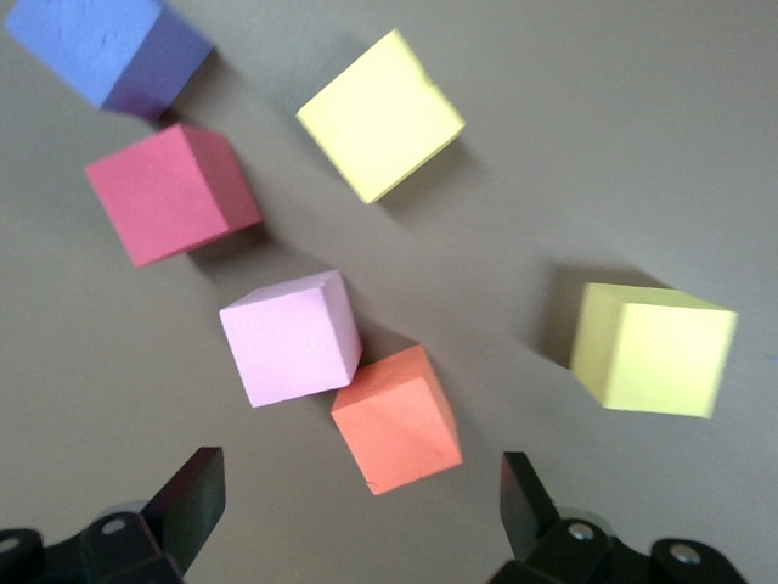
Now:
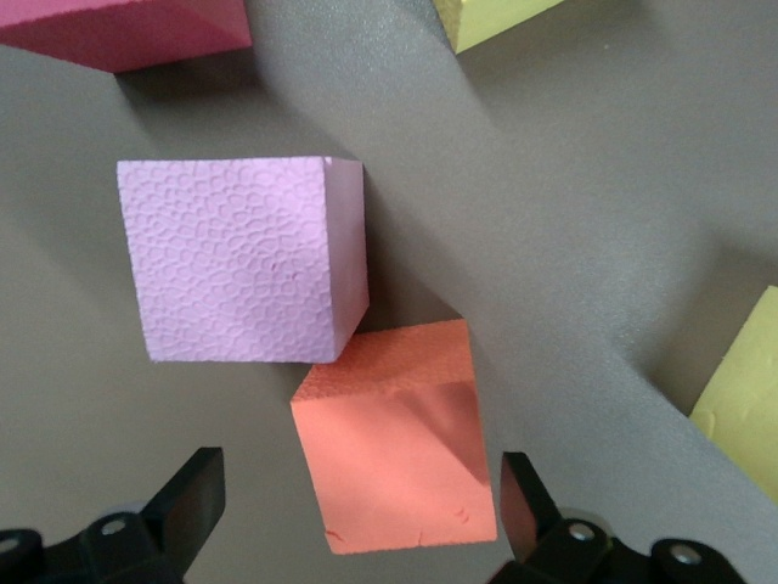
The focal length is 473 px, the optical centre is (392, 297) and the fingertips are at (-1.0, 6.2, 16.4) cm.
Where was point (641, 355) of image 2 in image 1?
[529, 339]
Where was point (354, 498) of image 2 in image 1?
[378, 458]
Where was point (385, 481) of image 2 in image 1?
[393, 444]
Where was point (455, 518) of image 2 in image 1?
[436, 456]
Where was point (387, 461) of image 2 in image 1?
[390, 432]
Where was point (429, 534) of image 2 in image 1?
[424, 469]
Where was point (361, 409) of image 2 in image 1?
[370, 407]
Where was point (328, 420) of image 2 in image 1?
[354, 417]
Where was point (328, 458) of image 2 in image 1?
[359, 438]
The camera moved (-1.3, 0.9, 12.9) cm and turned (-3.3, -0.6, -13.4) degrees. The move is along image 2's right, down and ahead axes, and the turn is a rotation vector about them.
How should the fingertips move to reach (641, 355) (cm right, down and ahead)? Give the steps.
Match in image 1: (529, 339)
Lens distortion: small
Corrected for the turn = (529, 339) rotated by (3.3, 0.6, 13.4) degrees = (523, 343)
Parallax in x = 523 - 641 = -118 px
Pixels from centre = 523 - 392 = 131 px
Depth = (focal length * move right - pixels from centre * move ahead) / parallax = (473 * (-1.3) - 131 * 12.9) / (-118) = (-614.9 - 1689.9) / (-118) = -2304.8 / (-118) = 19.5 cm
Right of the camera = (x - centre x) * depth / focal length = (641 - 392) * 19.5 / 473 = 10.3 cm
Down from the camera = (y - centre y) * depth / focal length = (355 - 297) * 19.5 / 473 = 2.4 cm
Offset = (right, down, depth) - fingertips = (10.3, 2.4, 19.5) - (-1.0, 6.2, 16.4) = (11.3, -3.8, 3.1) cm
Between the fingers? no
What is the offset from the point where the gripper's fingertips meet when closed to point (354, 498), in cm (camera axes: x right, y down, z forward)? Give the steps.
Match in image 1: (378, 458)
Lens distortion: small
Corrected for the turn = (378, 458) rotated by (3.3, 0.6, 13.4) degrees = (350, 421)
Parallax in y = 421 - 498 = -77 px
Pixels from centre = 421 - 297 = 124 px
Depth = (focal length * move down - pixels from centre * move ahead) / parallax = (473 * 0.9 - 124 * 12.9) / (-77) = (425.7 - 1599.6) / (-77) = -1173.9 / (-77) = 15.2 cm
Right of the camera = (x - centre x) * depth / focal length = (354 - 392) * 15.2 / 473 = -1.2 cm
Down from the camera = (y - centre y) * depth / focal length = (498 - 297) * 15.2 / 473 = 6.5 cm
Offset = (right, down, depth) - fingertips = (-1.2, 6.5, 15.2) - (-1.0, 6.2, 16.4) = (-0.2, 0.3, -1.2) cm
Between the fingers? yes
